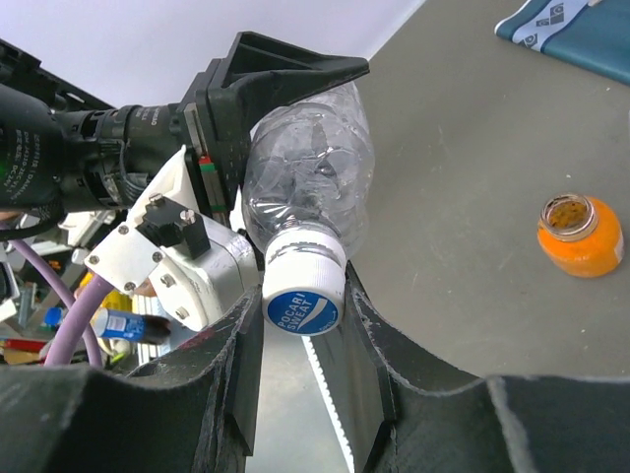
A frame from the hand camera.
Prompt: Which direction, right or left, would the white cap at pixel (305,281) need to go to end up on the other side of the squat orange bottle at pixel (581,236) as seen by the camera?
a: right
b: left
Response: a

Prompt: If the squat orange bottle at pixel (581,236) were nudged slightly leftward in the image, would it get farther sideways from the blue label at pixel (302,312)?
a: yes
b: no
Response: b

Prompt: If the white cap at pixel (305,281) were picked up and set down right beside the squat orange bottle at pixel (581,236), would it have moved mostly toward the camera or away from the camera?
a: toward the camera
b: away from the camera
Response: b

Prompt: Suppose a person claims the blue label at pixel (302,312) is farther from the lens than the squat orange bottle at pixel (581,236). Is that person wrong or right?
a: wrong
b: right
Response: a

Prompt: If you crop this photo a little at a time from the bottom edge, which of the blue label at pixel (302,312) or the squat orange bottle at pixel (581,236) gets cut off first?
a: the squat orange bottle
b: the blue label
Response: b

